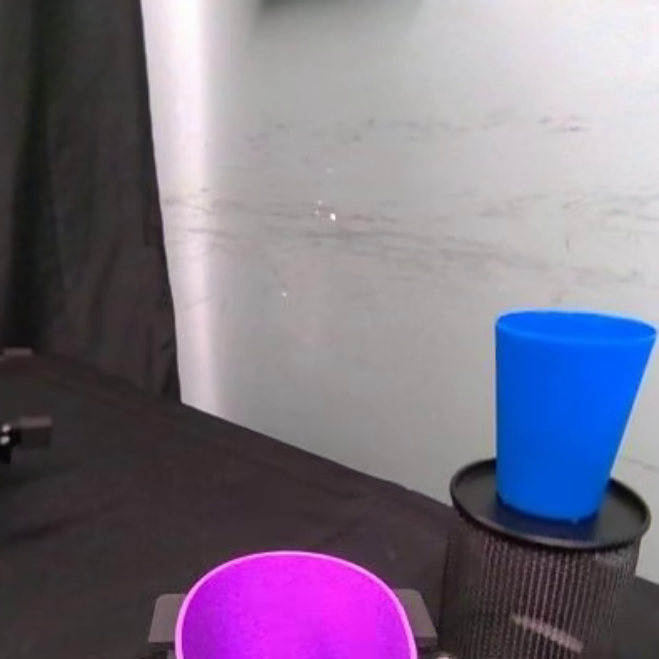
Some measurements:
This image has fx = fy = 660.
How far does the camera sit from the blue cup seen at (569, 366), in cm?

Close to 25.5 cm.

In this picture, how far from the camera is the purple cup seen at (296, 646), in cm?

It's roughly 16.7 cm from the lens.

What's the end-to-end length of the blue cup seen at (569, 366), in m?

Best guess, 0.096 m.

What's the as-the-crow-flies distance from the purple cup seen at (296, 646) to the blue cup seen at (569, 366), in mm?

Just about 163 mm.

